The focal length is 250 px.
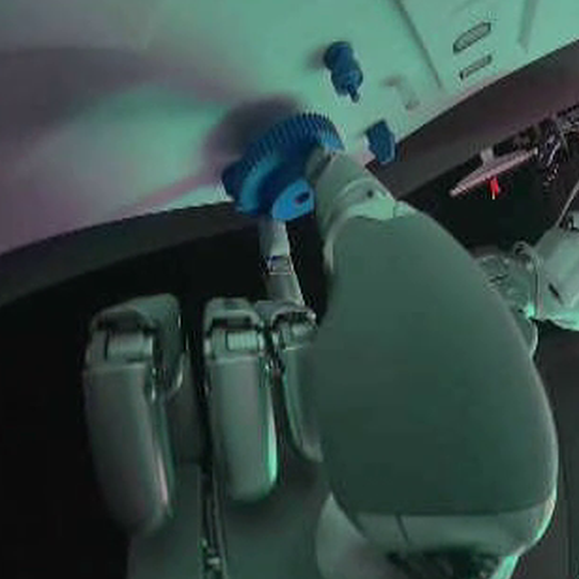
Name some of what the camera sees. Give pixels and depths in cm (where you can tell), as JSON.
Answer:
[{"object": "small blue peg", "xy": [344, 70], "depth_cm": 8.9}, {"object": "gear", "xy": [281, 162]}]

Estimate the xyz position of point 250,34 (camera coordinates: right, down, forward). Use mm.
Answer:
(-16, -68, 70)

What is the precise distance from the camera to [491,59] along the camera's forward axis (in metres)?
0.107

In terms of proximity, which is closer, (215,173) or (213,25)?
(213,25)

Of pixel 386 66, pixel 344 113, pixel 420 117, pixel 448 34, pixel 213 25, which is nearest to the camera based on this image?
pixel 213 25

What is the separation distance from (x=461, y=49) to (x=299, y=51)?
0.099 m

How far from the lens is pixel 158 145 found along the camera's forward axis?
104mm

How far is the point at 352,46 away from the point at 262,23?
4.6 centimetres

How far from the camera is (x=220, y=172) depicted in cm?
15.6

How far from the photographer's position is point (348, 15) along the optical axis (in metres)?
0.072

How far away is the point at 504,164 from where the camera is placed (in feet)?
3.301

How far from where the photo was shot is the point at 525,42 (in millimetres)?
87

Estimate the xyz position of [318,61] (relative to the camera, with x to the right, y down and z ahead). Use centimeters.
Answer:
(1.0, -8.0, 9.3)

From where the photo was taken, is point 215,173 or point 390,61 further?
point 215,173

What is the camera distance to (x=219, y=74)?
0.268ft

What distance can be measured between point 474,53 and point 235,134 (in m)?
0.151

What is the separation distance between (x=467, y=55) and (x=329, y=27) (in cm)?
10.0

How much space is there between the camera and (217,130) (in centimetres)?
11.5
